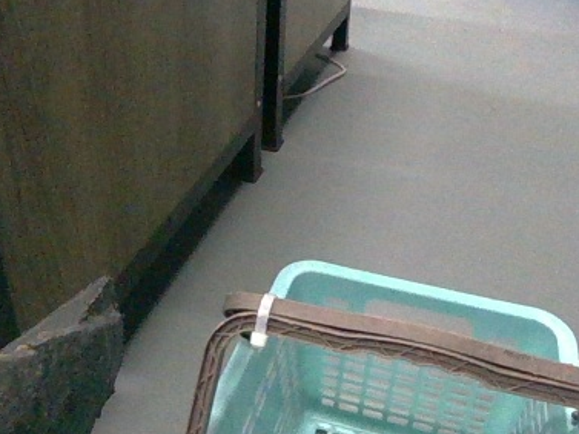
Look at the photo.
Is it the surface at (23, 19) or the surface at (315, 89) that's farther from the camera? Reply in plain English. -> The surface at (315, 89) is deeper.
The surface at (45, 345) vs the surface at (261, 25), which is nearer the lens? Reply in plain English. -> The surface at (45, 345) sits closer.
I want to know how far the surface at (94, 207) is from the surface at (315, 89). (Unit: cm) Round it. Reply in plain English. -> approx 96 centimetres
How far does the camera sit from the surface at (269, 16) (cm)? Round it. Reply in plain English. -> Roughly 106 centimetres.
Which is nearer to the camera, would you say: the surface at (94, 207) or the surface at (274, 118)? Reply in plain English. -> Should be the surface at (94, 207).
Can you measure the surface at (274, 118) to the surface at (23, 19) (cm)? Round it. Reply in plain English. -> They're about 75 centimetres apart.
